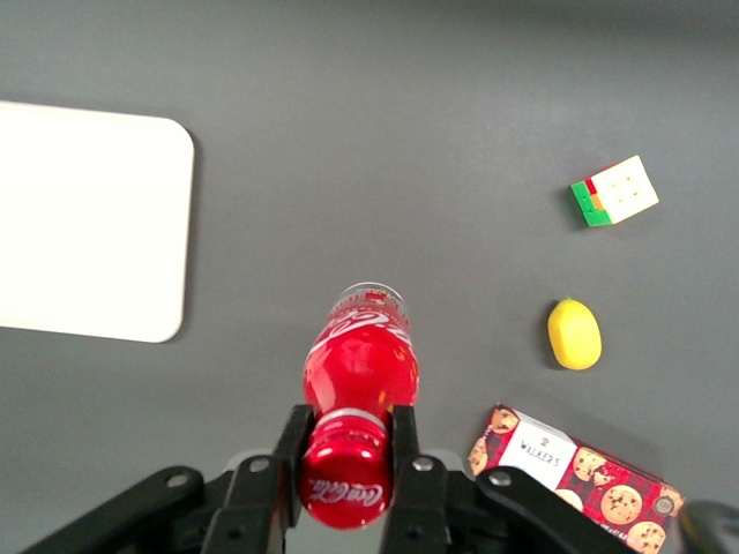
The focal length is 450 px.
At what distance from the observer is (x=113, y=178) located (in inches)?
20.69

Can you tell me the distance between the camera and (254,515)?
0.09 metres

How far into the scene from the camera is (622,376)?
54.8 cm

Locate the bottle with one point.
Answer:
[360, 361]

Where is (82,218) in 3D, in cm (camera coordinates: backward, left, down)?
(-52.9, 35.1, -7.0)

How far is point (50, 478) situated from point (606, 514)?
0.69m

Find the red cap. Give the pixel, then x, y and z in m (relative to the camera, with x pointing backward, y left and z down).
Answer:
(344, 480), at (-0.128, 0.009, 0.059)

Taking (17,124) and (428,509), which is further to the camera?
(17,124)

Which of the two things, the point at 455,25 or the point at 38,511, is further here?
the point at 38,511

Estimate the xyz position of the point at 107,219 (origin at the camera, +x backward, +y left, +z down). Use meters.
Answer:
(-0.529, 0.320, -0.069)

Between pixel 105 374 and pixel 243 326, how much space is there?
18.4 centimetres

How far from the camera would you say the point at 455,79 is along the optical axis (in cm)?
52.2

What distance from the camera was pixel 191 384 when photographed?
0.55 meters

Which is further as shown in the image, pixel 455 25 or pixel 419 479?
pixel 455 25

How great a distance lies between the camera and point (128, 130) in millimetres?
522

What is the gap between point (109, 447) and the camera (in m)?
0.56

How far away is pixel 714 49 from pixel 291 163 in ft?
1.69

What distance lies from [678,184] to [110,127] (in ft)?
2.24

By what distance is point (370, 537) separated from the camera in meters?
0.56
